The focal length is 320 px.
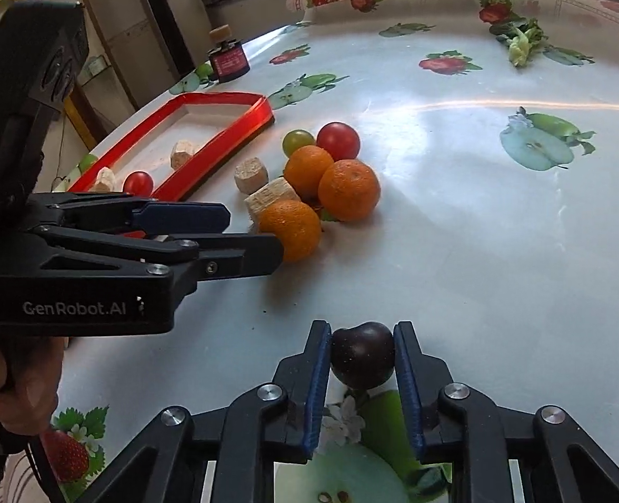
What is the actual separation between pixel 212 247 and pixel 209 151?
16.7cm

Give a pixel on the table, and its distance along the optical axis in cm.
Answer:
[457,211], 17.6 cm

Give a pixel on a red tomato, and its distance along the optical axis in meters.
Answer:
[138,183], 0.271 meters

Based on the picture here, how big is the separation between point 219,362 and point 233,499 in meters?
0.12

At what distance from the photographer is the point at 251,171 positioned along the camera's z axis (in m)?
0.23

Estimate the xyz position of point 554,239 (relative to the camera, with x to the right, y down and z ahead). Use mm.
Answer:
(136, -7, 143)

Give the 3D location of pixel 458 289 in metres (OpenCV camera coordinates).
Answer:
(0.073, 0.019, 0.148)

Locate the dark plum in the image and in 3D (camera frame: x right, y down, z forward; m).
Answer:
(363, 354), at (0.019, 0.038, 0.112)

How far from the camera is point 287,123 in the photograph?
300 mm

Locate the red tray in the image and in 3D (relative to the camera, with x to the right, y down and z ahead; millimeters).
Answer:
(225,132), at (-76, -102, 264)

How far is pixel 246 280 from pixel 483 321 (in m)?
0.13

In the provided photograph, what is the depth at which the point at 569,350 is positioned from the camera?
108mm

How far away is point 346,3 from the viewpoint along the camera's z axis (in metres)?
0.52

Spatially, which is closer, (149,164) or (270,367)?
(270,367)

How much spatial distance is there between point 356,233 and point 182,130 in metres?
0.30

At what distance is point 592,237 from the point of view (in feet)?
0.44

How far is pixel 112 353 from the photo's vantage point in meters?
0.19

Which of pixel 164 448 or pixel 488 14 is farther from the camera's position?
pixel 488 14

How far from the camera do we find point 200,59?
1.72 m

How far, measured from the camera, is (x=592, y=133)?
181 millimetres

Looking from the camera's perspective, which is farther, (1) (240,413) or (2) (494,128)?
(2) (494,128)
